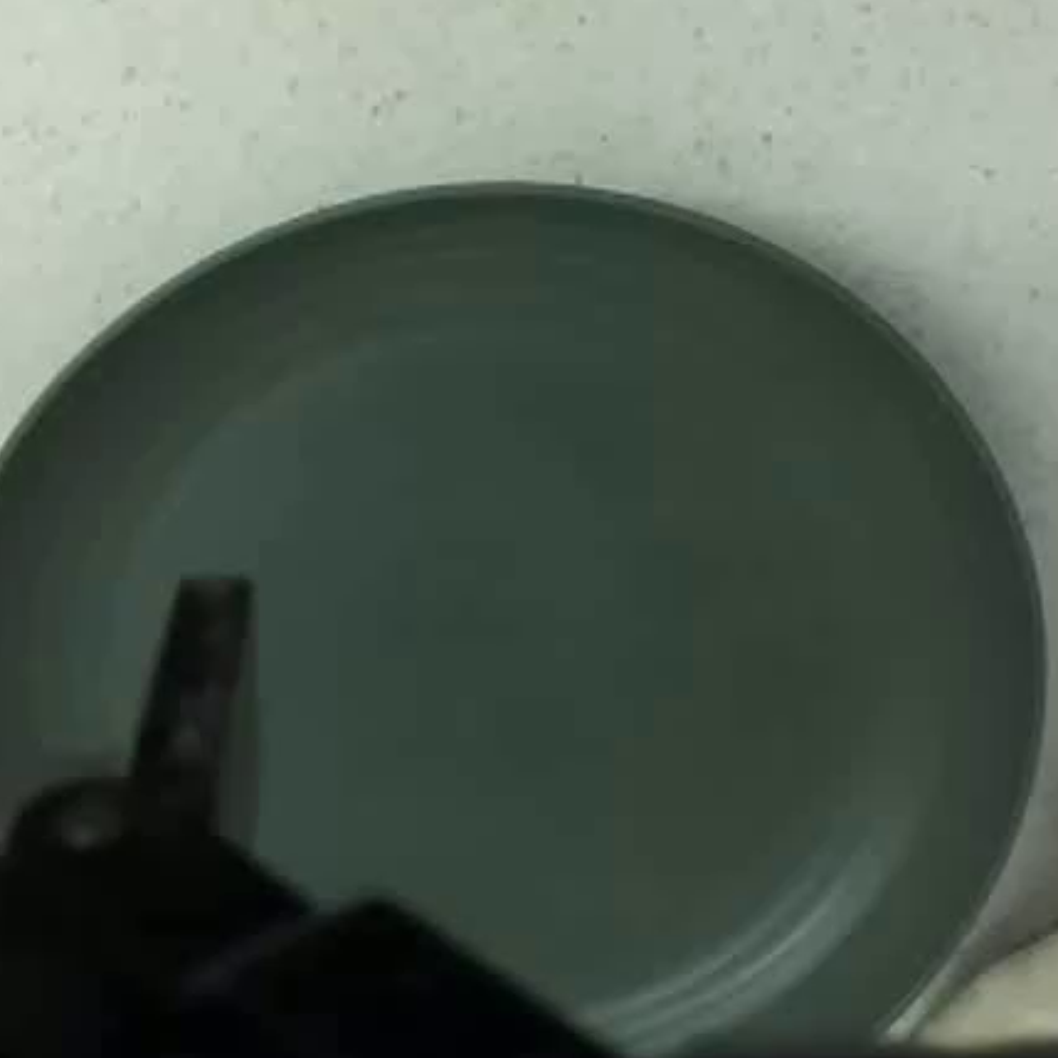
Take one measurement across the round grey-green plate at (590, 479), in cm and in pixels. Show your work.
True size ≈ 24.5 cm
Edges: (38, 405), (1029, 767)
Apparent size = √((1029 − 38)² + (767 − 405)²) = 1055 px
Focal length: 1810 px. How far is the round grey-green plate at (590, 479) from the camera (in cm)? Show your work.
Distance = focal length × true size ÷ apparent size = 1810 × 24.5 ÷ 1055 = 42.0 cm
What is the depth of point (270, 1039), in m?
0.089
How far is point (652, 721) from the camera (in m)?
0.445
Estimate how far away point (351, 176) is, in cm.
40.5
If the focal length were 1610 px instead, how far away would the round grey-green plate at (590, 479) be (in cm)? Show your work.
Distance = focal length × true size ÷ apparent size = 1610 × 24.5 ÷ 1055 = 37.4 cm
